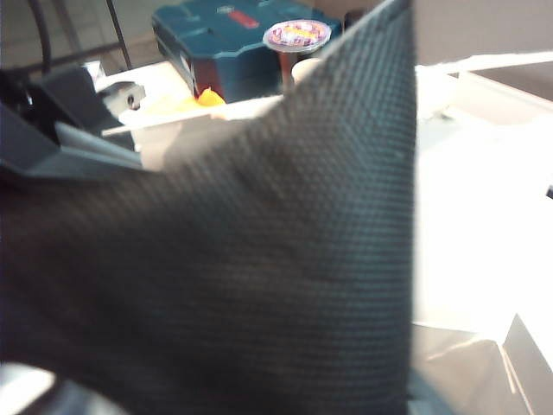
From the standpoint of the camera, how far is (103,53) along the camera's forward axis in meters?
2.71

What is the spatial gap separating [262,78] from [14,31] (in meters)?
2.57

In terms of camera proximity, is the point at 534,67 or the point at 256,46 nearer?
the point at 534,67

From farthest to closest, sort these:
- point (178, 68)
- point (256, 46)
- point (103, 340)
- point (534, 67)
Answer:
point (178, 68), point (256, 46), point (534, 67), point (103, 340)

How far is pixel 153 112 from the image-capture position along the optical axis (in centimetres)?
66.7

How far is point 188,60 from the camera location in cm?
65.4

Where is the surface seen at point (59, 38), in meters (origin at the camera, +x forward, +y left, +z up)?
(2.568, 1.448, 1.093)

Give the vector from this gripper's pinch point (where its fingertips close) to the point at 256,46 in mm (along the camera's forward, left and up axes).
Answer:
(535, 32, 293)

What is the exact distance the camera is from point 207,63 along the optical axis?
0.62 metres

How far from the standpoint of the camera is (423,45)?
0.66m

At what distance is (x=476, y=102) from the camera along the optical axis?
56.7cm

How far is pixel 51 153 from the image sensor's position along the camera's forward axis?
0.400ft

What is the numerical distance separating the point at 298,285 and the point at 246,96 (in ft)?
2.05

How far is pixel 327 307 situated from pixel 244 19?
77.0 cm

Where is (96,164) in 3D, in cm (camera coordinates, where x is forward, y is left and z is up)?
(12.2, 5.7, 1.3)

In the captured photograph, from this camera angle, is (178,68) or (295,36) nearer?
(295,36)

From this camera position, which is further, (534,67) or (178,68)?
(178,68)

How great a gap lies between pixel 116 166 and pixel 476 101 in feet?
1.87

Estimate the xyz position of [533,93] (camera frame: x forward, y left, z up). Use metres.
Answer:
(0.530, -0.339, 0.151)

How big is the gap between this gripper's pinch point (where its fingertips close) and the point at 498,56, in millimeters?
607

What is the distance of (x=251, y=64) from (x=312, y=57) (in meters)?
0.13

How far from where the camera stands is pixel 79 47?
2649 millimetres

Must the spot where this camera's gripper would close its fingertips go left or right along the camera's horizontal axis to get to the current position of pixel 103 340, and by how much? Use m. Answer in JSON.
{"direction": "left", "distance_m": 0.030}

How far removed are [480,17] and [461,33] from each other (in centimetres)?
3.8

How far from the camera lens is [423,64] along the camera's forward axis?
675 millimetres

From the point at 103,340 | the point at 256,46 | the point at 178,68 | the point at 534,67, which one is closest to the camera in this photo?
the point at 103,340
